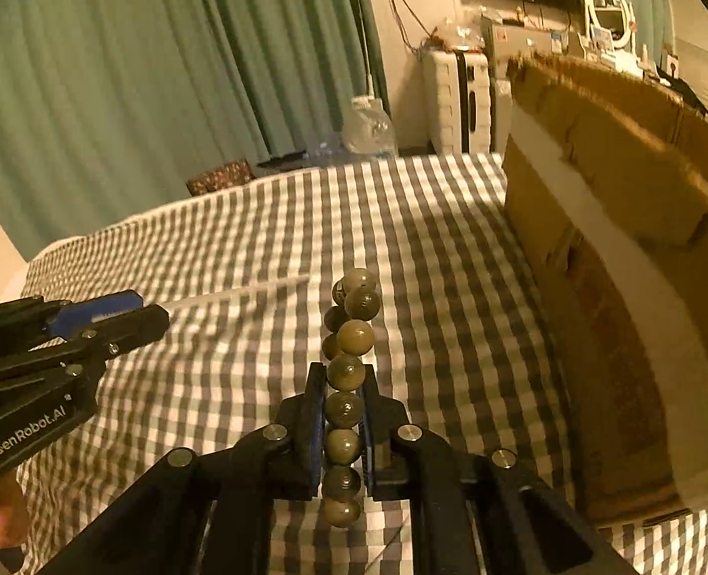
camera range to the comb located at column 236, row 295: 238 millimetres
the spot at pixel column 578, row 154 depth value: 115 millimetres
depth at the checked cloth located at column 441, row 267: 221 millimetres
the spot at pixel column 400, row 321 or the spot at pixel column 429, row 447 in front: the spot at pixel column 429, row 447
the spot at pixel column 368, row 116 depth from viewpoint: 1207 millimetres
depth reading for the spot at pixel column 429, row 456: 68 millimetres
